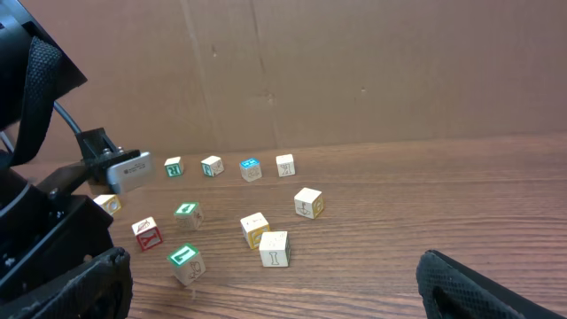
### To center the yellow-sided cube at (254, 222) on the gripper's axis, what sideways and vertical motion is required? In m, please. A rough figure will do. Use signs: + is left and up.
(0.04, -0.16)

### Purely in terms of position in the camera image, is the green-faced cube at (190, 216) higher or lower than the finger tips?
higher

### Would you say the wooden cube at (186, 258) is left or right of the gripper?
left

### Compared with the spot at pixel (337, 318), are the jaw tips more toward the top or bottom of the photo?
top

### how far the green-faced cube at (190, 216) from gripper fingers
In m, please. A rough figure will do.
0.35

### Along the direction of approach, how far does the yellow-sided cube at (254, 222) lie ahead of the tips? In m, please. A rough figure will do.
0.23

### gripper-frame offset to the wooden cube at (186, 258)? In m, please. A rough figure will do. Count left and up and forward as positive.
(0.11, -0.17, 0.18)

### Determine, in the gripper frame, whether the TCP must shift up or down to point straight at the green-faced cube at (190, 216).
down

